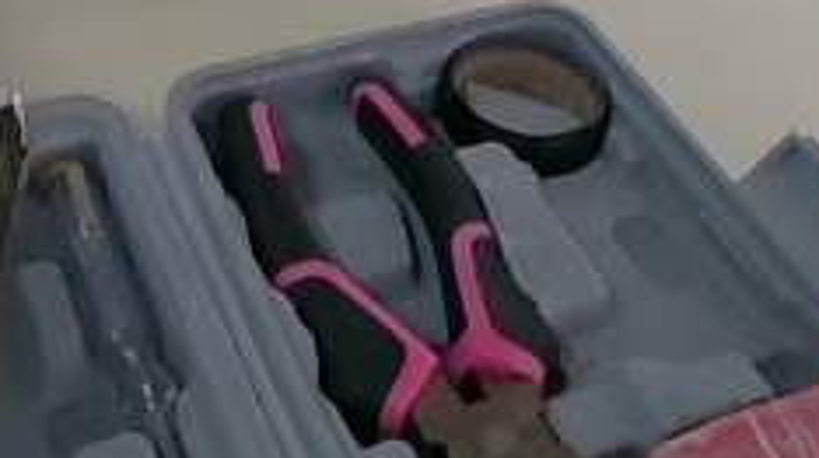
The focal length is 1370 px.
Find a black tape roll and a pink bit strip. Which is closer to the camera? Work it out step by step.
Black tape roll: pixel (491, 68), depth ≈ 34.8 cm
Pink bit strip: pixel (421, 365), depth ≈ 27.0 cm
Compare the depths: 27.0 < 34.8
Closer: pink bit strip
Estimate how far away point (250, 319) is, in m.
0.277
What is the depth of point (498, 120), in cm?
33.7
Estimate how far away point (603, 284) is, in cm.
29.7
